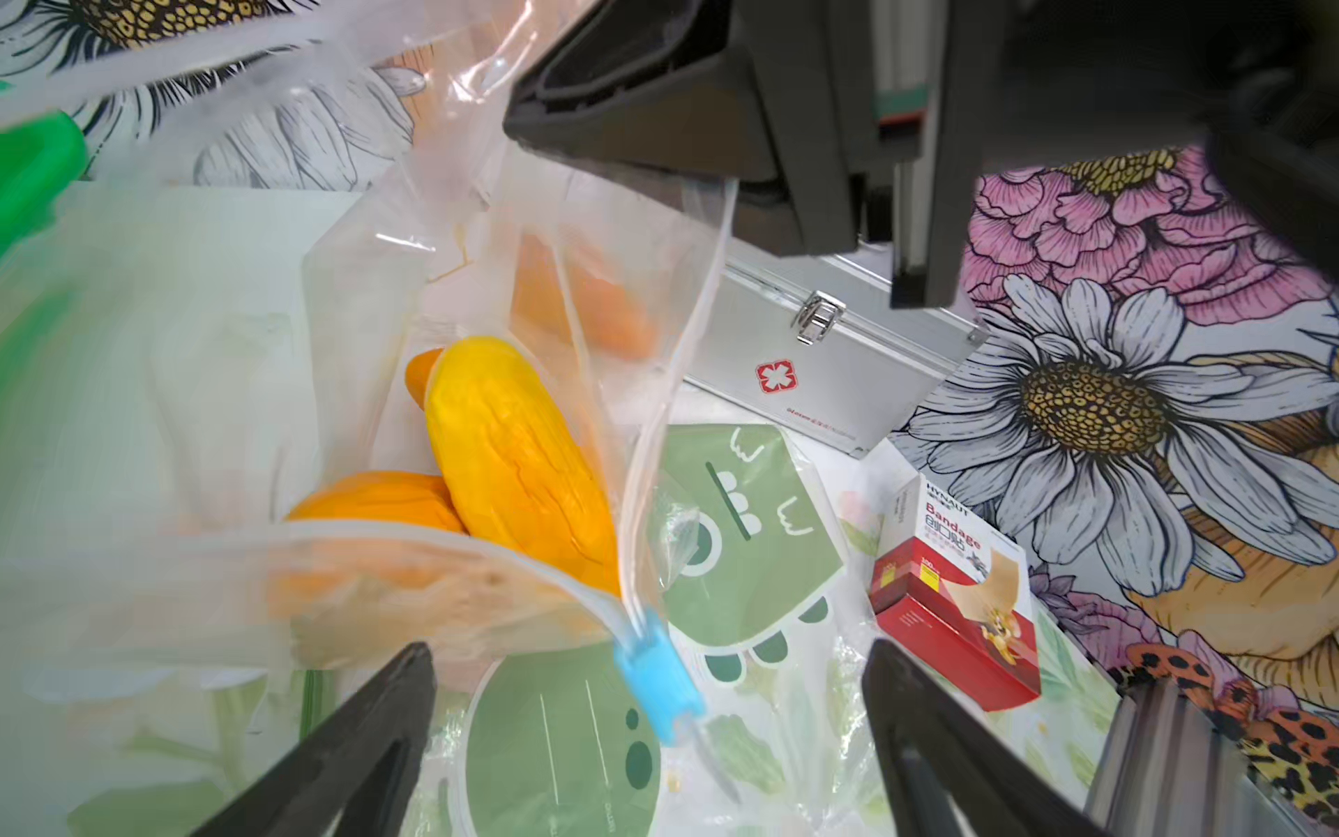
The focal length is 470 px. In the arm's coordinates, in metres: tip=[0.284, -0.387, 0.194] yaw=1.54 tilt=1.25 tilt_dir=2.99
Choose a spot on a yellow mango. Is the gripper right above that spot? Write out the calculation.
Yellow mango: at (522, 464)
Where the gripper would land: (522, 793)
Gap right in the image ~ -0.034 m
Gap up in the image ~ 0.078 m
Image right, in the arm's axes = (cos(yaw), sin(yaw)) = (cos(1.54), sin(1.54)) = (0.031, 1.000)
Image up, in the arm's axes = (-sin(yaw), cos(yaw)) = (-1.000, 0.031)
Move = gap right * image right + gap up * image up = -0.034 * (0.031, 1.000) + 0.078 * (-1.000, 0.031) = (-0.079, -0.032) m
Goal = tip + move = (0.284, -0.387) + (-0.079, -0.032) = (0.205, -0.419) m
Distance to move = sqrt((-0.079)**2 + (-0.032)**2) = 0.085 m
Lined up (within 0.02 m)? 0.085 >= 0.02, so no
